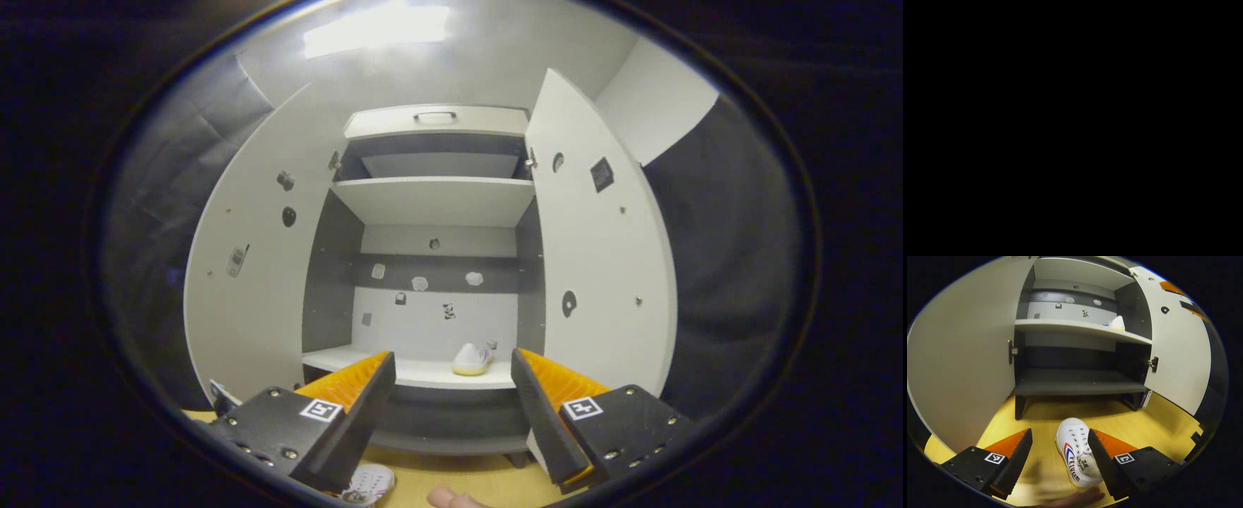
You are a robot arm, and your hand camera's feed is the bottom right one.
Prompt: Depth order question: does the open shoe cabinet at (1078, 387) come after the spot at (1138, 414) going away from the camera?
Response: no

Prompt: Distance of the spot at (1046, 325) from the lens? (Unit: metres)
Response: I'd say 0.257 metres.

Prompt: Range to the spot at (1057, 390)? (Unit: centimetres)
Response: Depth: 28.4 centimetres.

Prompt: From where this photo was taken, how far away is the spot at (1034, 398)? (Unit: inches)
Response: 17.5 inches from the camera.

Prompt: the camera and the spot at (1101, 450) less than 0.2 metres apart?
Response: yes

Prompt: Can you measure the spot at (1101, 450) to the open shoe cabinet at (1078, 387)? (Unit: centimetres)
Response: My estimate is 23.2 centimetres.

